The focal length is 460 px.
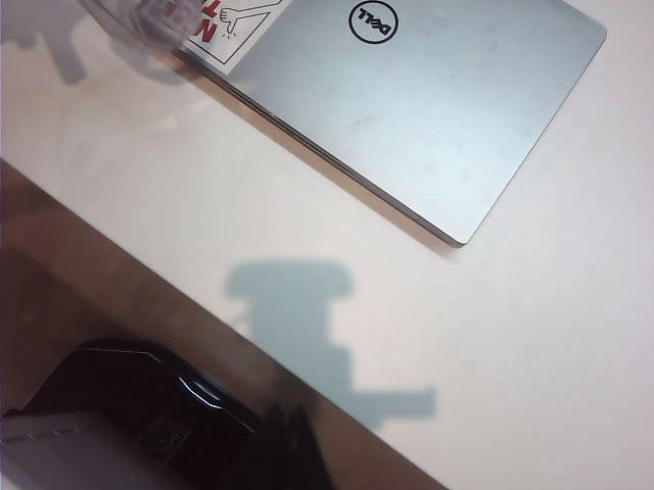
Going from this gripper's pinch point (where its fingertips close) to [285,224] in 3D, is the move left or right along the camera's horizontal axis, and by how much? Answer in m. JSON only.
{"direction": "left", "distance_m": 0.028}

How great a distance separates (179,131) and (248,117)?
0.186 feet

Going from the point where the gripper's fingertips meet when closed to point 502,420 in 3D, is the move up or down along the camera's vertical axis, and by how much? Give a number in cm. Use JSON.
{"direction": "down", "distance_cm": 9.1}

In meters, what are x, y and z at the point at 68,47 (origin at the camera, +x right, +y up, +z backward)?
(-0.220, 0.164, -0.389)

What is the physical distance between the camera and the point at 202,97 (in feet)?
1.258

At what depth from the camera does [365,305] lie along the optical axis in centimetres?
35.3

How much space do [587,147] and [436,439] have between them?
26.3cm

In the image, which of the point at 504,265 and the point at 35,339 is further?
the point at 35,339

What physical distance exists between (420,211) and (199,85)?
8.24 inches

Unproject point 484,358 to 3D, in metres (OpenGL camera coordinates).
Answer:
(0.113, -0.086, -0.347)

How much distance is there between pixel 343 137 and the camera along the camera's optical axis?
0.359m

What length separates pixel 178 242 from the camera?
0.358 meters

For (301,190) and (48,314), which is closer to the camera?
(301,190)

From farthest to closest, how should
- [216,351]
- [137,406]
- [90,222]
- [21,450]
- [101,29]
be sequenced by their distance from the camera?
1. [216,351]
2. [137,406]
3. [21,450]
4. [101,29]
5. [90,222]

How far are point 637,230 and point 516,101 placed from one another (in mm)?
140

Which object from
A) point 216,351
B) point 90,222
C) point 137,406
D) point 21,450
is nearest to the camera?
point 90,222

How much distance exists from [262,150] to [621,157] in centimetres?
29.5

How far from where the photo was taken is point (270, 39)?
1.225 feet

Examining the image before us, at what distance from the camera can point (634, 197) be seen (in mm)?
377

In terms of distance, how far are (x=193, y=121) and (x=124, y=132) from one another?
0.055 m

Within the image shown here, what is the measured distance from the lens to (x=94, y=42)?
39.1 centimetres

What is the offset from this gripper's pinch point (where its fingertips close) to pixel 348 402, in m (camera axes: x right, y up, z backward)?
(0.021, -0.079, -0.242)

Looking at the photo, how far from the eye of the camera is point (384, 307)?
1.157ft

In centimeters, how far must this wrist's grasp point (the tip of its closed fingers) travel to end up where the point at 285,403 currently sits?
106.9

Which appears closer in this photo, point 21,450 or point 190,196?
point 190,196

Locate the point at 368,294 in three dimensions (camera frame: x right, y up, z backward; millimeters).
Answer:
(27, -39, -354)

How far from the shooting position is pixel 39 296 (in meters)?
1.140
